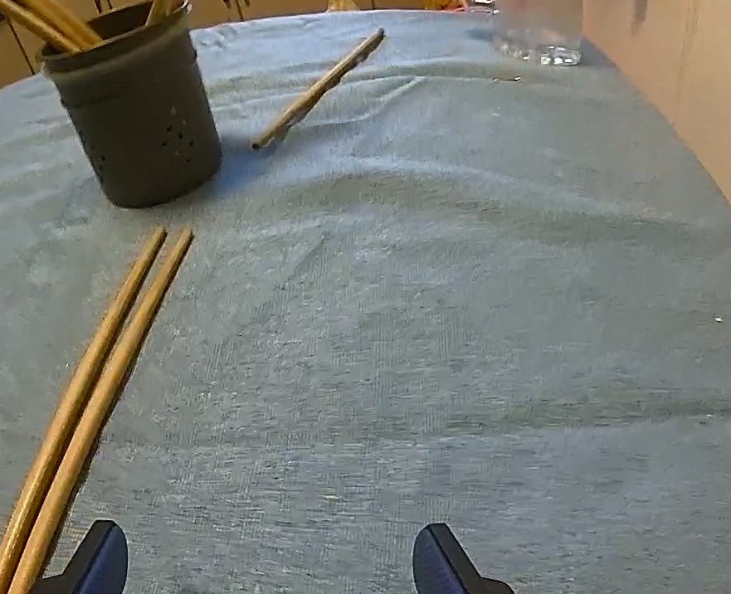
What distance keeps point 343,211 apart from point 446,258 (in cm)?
5.7

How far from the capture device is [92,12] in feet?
3.962

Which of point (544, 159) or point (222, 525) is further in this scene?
point (544, 159)

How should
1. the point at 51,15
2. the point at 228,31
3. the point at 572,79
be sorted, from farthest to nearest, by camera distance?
the point at 228,31, the point at 572,79, the point at 51,15

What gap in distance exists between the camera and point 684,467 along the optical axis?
0.149 m

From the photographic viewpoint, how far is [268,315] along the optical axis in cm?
20.0

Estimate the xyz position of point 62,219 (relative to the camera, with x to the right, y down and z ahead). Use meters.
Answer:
(-0.175, -0.054, 0.263)

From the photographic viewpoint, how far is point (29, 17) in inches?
7.80

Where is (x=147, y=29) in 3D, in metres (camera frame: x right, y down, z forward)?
(-0.091, -0.129, 0.197)

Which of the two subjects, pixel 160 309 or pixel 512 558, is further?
pixel 160 309

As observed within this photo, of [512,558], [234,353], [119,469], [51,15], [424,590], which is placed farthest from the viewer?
[51,15]

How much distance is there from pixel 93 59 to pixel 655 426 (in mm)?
275

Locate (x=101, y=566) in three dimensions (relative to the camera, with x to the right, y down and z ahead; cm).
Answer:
(-5.3, 5.4, 8.3)

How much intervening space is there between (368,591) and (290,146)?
24.2 cm

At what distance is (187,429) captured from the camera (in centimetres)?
16.5

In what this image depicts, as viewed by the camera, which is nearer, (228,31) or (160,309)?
(160,309)

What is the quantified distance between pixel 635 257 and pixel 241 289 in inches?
7.24

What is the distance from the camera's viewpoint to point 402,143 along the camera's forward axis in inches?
11.30

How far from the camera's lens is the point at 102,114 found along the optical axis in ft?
0.706

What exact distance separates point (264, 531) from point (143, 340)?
98mm

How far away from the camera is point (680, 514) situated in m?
0.137

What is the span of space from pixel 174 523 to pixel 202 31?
0.527m

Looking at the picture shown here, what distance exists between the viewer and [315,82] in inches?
13.99
